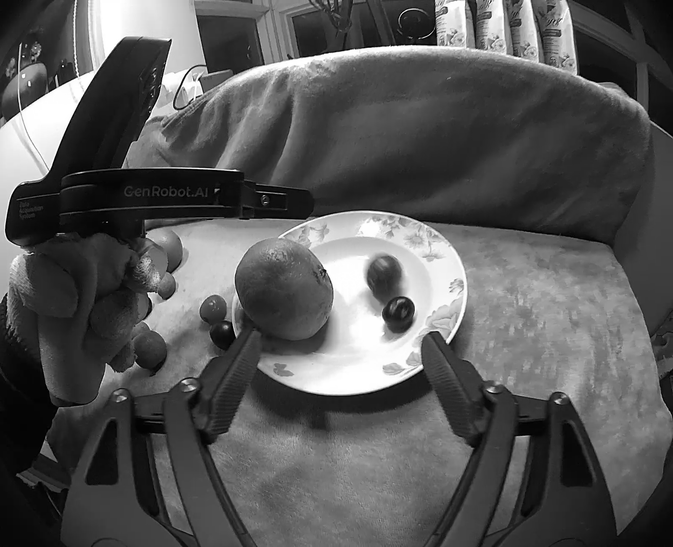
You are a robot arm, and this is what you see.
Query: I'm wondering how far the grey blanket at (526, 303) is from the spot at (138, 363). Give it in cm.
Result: Best guess: 34.2 centimetres.
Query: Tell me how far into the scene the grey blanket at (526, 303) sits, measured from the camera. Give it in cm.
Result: The grey blanket at (526, 303) sits about 17.4 centimetres away.
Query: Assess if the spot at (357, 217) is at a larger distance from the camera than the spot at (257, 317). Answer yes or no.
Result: Yes.
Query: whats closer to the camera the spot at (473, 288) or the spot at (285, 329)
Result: Closer: the spot at (285, 329)
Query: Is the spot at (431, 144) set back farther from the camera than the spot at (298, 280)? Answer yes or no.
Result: Yes.
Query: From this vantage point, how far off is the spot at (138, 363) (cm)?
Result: Depth: 16.8 centimetres.
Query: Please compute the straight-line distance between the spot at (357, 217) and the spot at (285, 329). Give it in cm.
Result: Approximately 14.0 centimetres.
